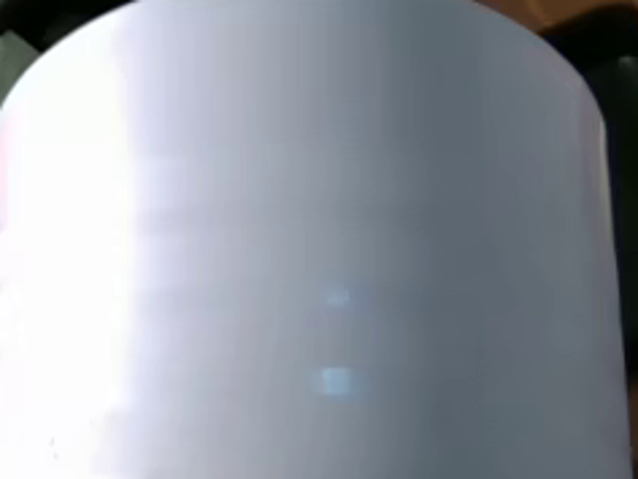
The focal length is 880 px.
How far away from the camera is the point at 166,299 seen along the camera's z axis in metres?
0.071

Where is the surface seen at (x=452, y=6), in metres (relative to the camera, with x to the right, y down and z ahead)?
(0.012, -0.021, 0.081)

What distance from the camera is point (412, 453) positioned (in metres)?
0.067

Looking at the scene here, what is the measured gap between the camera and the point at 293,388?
6.7cm

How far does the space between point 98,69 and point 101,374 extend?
0.028 metres

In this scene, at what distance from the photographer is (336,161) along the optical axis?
7.3 centimetres

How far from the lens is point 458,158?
7.7 centimetres

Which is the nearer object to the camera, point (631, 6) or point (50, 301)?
point (50, 301)

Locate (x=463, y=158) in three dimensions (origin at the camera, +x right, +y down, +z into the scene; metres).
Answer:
(0.012, -0.007, 0.077)

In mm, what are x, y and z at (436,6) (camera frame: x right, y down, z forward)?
(10, -21, 80)

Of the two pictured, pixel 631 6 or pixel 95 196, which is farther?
pixel 631 6

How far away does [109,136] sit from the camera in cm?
7.7

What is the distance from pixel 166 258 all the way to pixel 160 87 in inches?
0.60

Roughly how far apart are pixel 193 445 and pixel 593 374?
38mm

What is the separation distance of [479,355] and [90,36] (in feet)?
0.150

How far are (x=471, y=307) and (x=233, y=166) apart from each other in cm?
2.3

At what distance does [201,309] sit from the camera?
70 millimetres

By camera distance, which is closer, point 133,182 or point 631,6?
point 133,182

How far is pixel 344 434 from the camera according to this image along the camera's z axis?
0.066 metres

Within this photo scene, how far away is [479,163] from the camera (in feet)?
0.256
